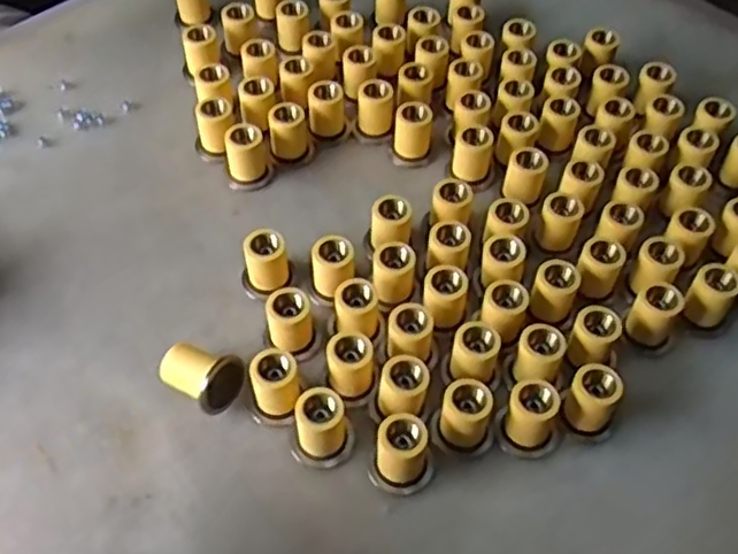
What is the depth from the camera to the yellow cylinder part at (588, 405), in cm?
36.0
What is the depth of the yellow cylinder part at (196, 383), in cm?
37.1
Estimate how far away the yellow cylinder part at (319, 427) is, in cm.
35.0
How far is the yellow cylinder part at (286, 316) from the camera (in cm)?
38.5
